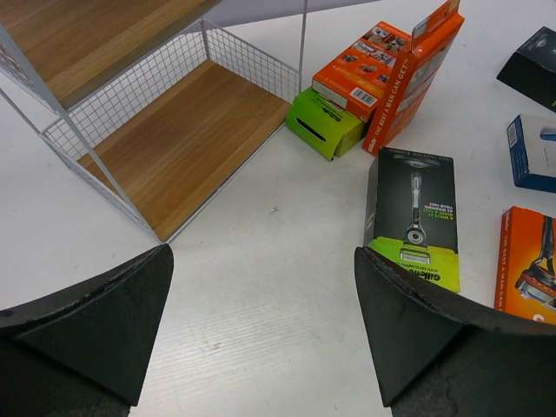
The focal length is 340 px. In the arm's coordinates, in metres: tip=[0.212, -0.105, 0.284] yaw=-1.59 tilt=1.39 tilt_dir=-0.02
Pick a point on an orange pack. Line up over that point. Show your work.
Orange pack: pixel (420, 61)
Where the gripper would land: (269, 343)
Offset right in the picture ≈ 0.153 m
Offset up in the picture ≈ 0.259 m
Picture right, in the arm's axes = (cos(yaw), sin(yaw)) = (cos(-1.59), sin(-1.59)) = (-0.019, -1.000)
Picture up, in the arm's axes = (-sin(yaw), cos(yaw)) = (1.000, -0.019)
Move = offset right × picture right + offset up × picture up = 0.153 × (-0.019, -1.000) + 0.259 × (1.000, -0.019) = (0.256, -0.158) m
Target = tip + move = (0.212, -0.105) + (0.256, -0.158) = (0.468, -0.263) m
Length of the move = √(0.256² + (-0.158)²) = 0.301 m
Lined up to begin with (within 0.02 m)? 0.301 ≥ 0.02, so no
